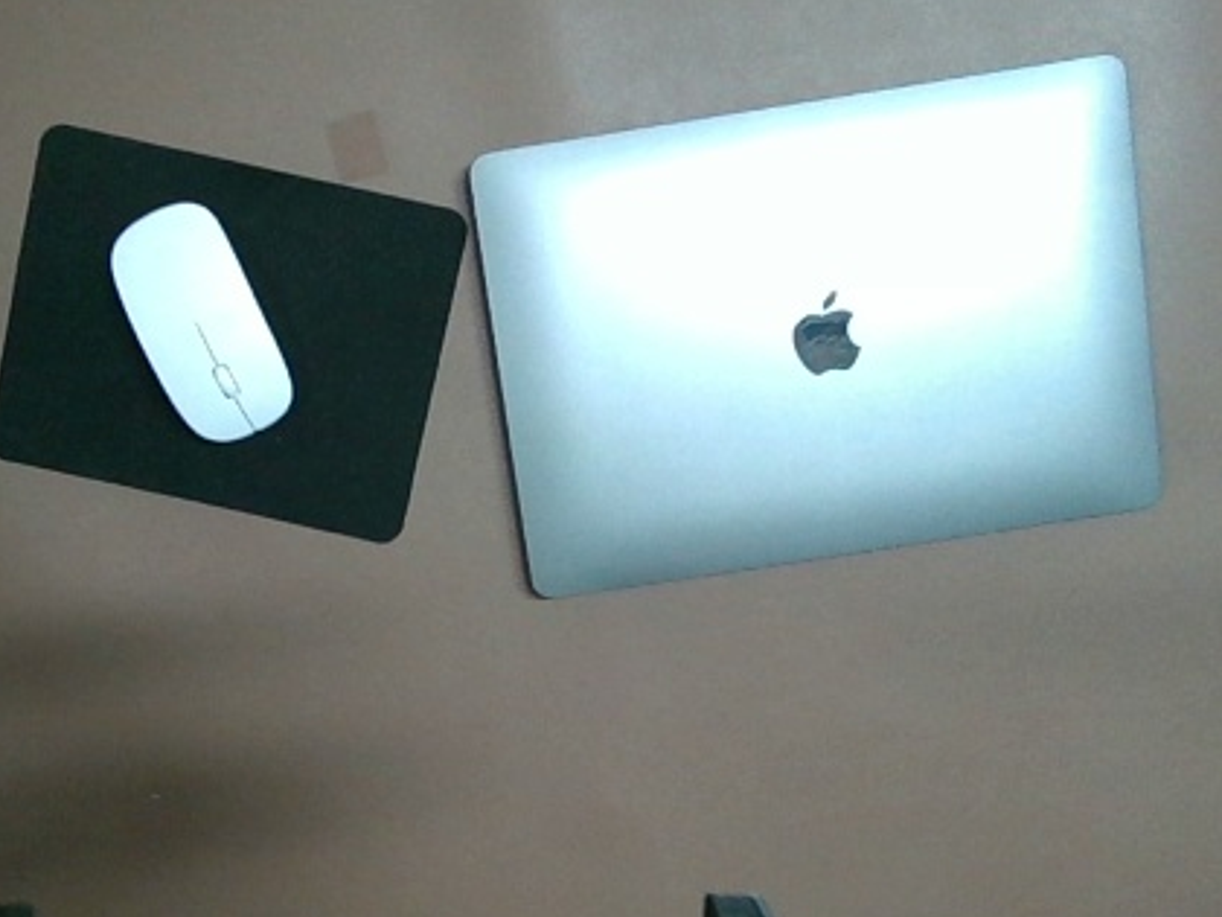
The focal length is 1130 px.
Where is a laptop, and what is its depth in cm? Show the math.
Pixel: (798, 333)
Edges: (498, 378), (1142, 279)
Size in pixels = sqrt((1142 - 498)^2 + (378 - 279)^2) = 652 px
True size: about 30.3 cm
Distance = focal length * true size / size in pixels = 1130 * 30.3 / 652 = 52.5 cm
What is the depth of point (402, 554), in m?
0.547
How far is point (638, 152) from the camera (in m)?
0.517
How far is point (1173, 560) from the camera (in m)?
0.539
